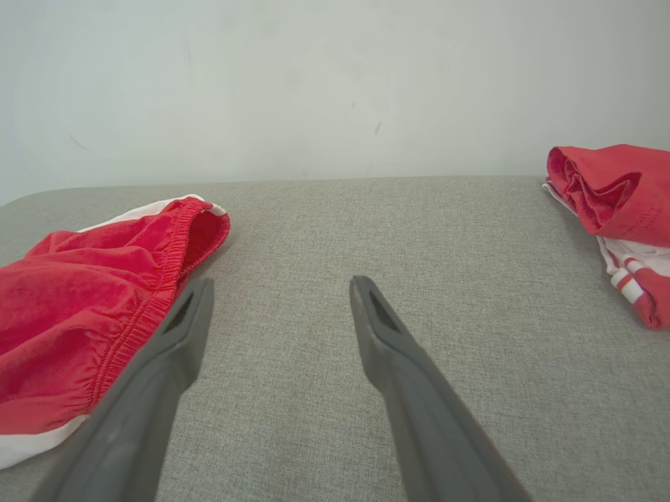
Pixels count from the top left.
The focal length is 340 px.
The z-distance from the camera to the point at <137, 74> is 478 mm.
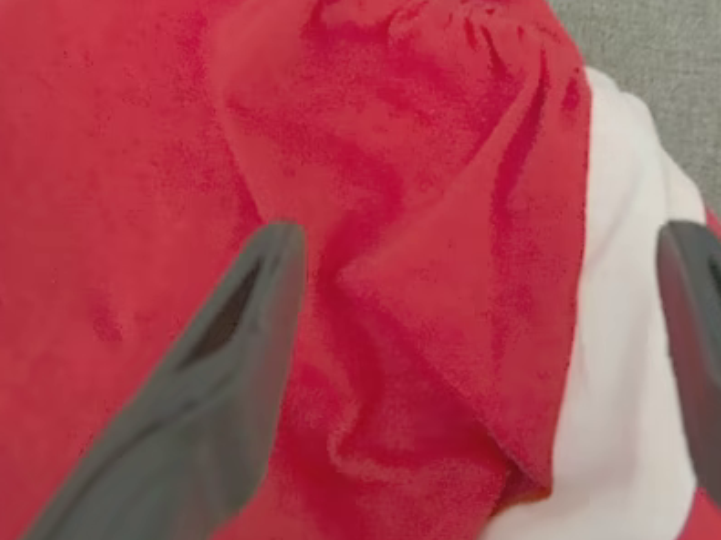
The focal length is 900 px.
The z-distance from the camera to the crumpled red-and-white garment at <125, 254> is 160 mm.
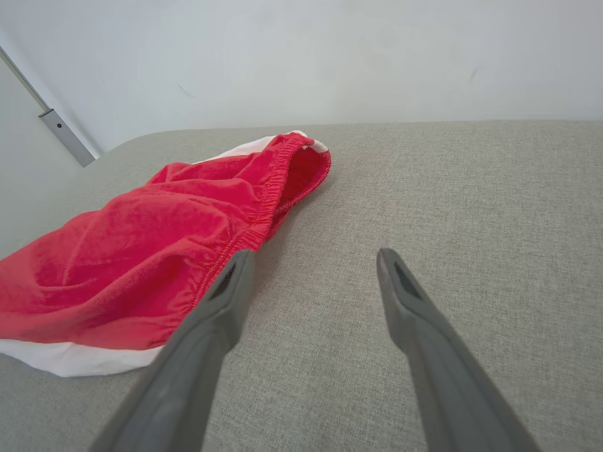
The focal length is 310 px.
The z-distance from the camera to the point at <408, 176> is 255 mm.
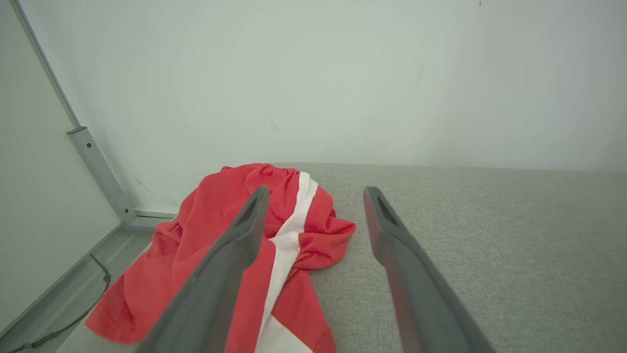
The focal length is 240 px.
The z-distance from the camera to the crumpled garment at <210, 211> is 263 mm.
